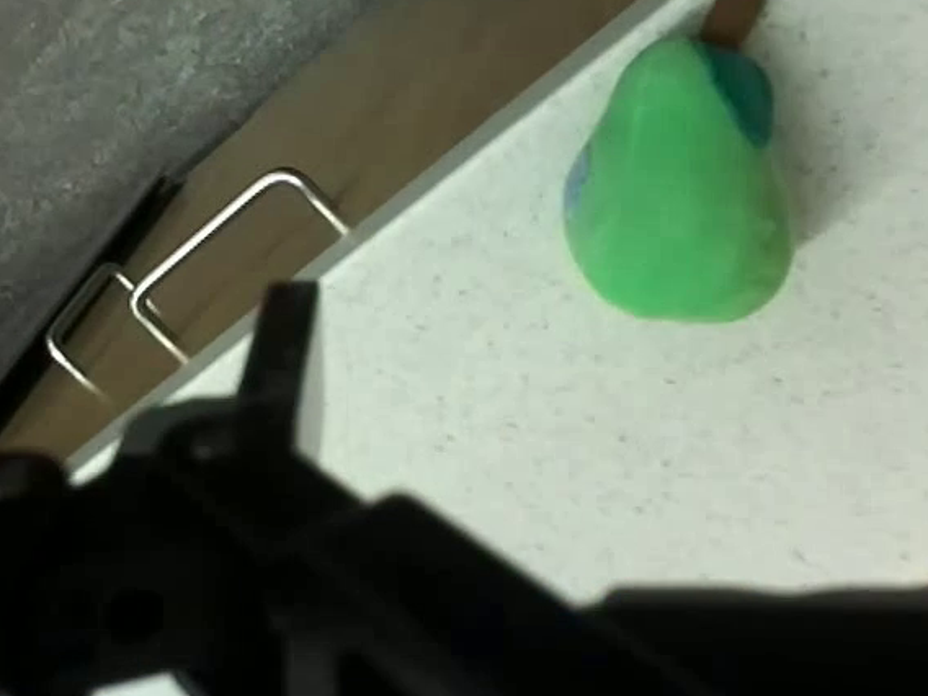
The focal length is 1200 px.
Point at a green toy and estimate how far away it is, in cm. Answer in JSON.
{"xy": [678, 223], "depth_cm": 30.7}
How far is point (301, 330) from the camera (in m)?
0.142
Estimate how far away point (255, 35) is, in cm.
130.8
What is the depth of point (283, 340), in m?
0.139
